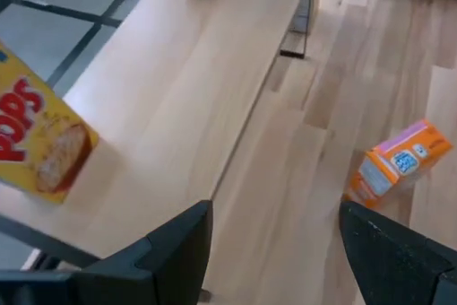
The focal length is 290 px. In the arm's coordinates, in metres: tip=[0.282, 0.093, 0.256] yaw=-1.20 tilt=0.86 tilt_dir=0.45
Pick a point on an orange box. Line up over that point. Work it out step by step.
Orange box: pixel (398, 161)
Spot straight below the gripper: (284, 290)
Error right in the picture ≈ 0.111 m
Error up in the picture ≈ 0.095 m
Picture right, in the arm's axes = (cos(yaw), sin(yaw)) = (cos(-1.20), sin(-1.20)) = (0.362, -0.932)
Picture up, in the arm's axes = (-sin(yaw), cos(yaw)) = (0.932, 0.362)
Move = error right × picture right + error up × picture up = 0.111 × (0.362, -0.932) + 0.095 × (0.932, 0.362) = (0.129, -0.069) m
New position = tip + move = (0.282, 0.093) + (0.129, -0.069) = (0.411, 0.024) m
Length of the move = √(0.129² + (-0.069)²) = 0.146 m
Lined up before moving (within 0.02 m)? 0.146 ≥ 0.02, so no
